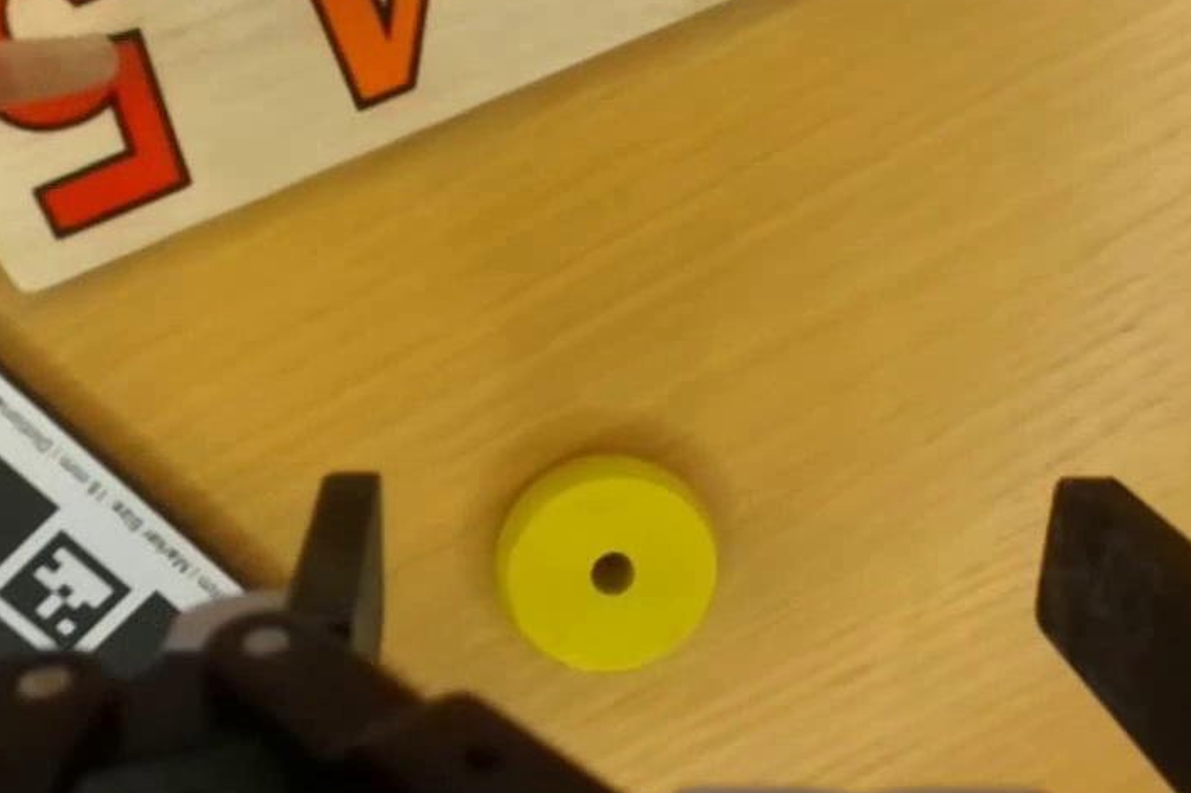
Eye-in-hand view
Would you mind estimating how wide the yellow disc is? Round it.
Answer: about 4 centimetres
